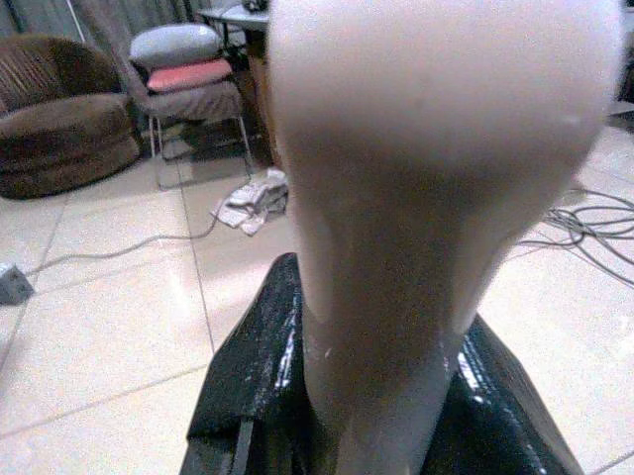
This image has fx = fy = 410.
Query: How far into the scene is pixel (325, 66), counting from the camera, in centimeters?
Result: roughly 4.9 cm
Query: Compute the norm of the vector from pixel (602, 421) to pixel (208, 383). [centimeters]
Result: roughly 93.3 cm
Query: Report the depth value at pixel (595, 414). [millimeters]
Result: roughly 763 mm
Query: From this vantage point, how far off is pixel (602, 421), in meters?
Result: roughly 0.753 m
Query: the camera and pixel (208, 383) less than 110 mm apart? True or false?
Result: true
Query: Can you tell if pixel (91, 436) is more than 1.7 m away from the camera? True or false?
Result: false
